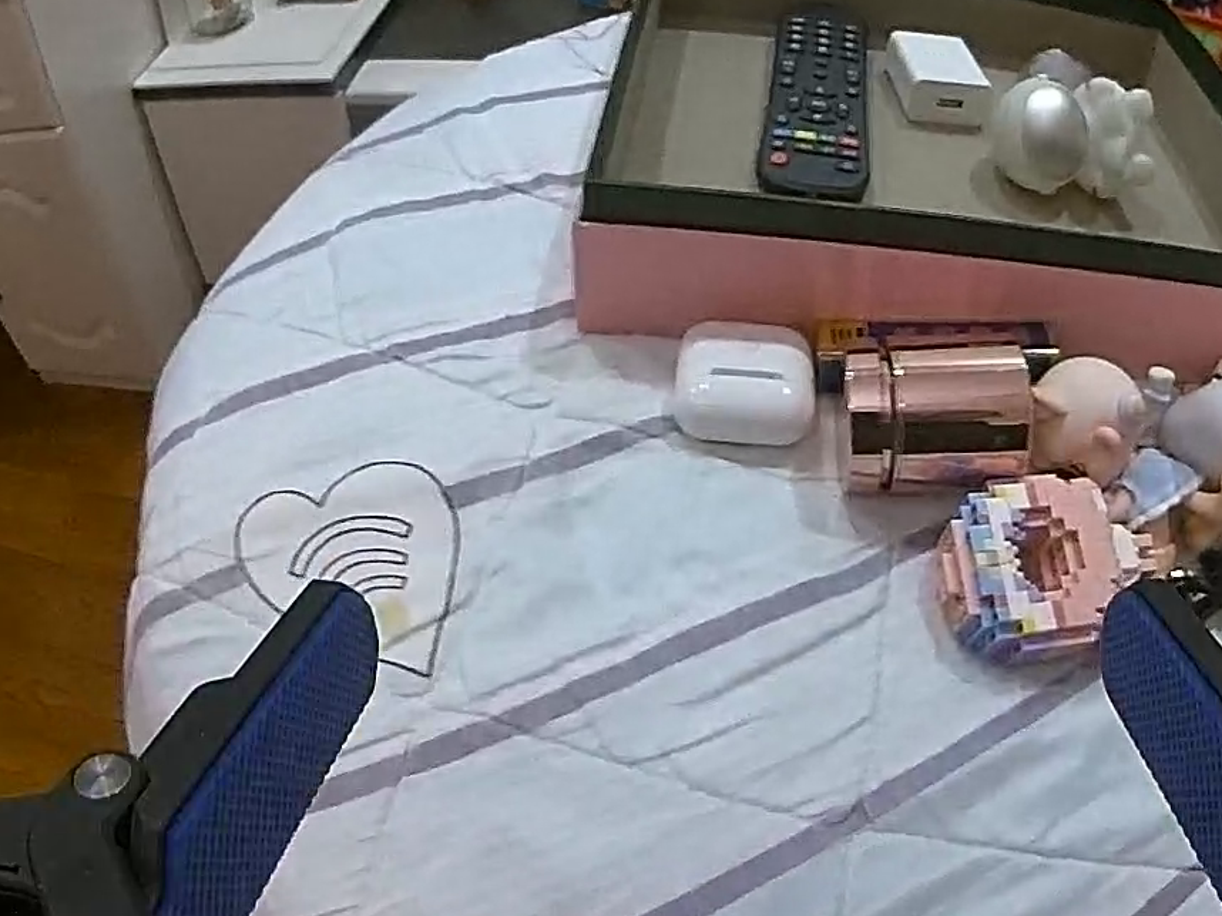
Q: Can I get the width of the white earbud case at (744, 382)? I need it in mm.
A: Approx. 42 mm.
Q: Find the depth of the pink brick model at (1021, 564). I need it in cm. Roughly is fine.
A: Approx. 22 cm.
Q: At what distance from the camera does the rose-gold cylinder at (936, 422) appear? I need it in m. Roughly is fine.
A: Approx. 0.23 m.
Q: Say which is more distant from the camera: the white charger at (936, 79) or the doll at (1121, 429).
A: The white charger.
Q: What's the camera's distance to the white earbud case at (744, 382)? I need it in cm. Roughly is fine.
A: Approx. 26 cm.
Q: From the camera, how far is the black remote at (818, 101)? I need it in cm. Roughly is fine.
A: Approx. 37 cm.
